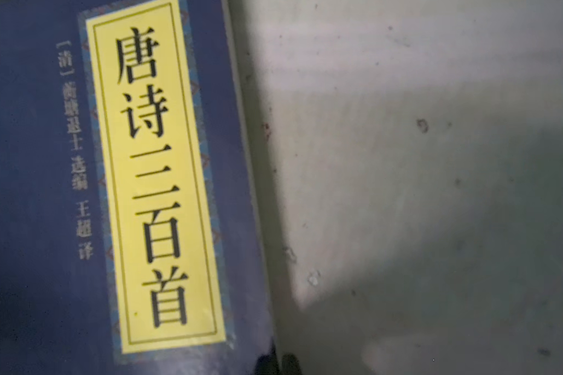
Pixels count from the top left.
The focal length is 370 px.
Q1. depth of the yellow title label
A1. 10.0 centimetres

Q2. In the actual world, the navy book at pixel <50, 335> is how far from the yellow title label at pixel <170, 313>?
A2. 3.9 centimetres

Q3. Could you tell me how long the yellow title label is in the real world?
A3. 9.4 centimetres

